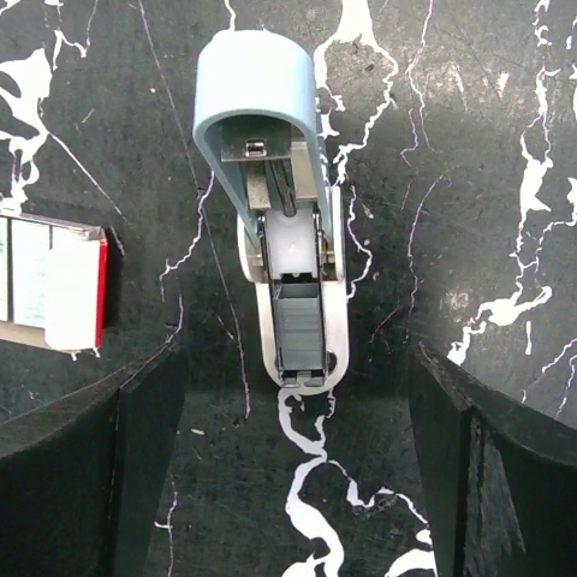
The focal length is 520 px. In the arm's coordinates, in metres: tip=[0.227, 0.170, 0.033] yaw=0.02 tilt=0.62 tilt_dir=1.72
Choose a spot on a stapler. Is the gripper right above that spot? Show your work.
Stapler: at (257, 138)
Where the gripper would land: (295, 347)
Gap right in the picture ≈ 0.000 m
Gap up in the picture ≈ 0.058 m
Picture right, in the arm's axes = (cos(yaw), sin(yaw)) = (cos(0.02), sin(0.02)) = (1.000, 0.020)
Picture up, in the arm's axes = (-sin(yaw), cos(yaw)) = (-0.020, 1.000)
Move = gap right × picture right + gap up × picture up = 0.000 × (1.000, 0.020) + 0.058 × (-0.020, 1.000) = (-0.001, 0.058) m
Target = tip + move = (0.227, 0.170) + (-0.001, 0.058) = (0.226, 0.228) m
Distance to move = √((-0.001)² + 0.058²) = 0.058 m
Lined up (within 0.02 m)? 0.058 ≥ 0.02, so no
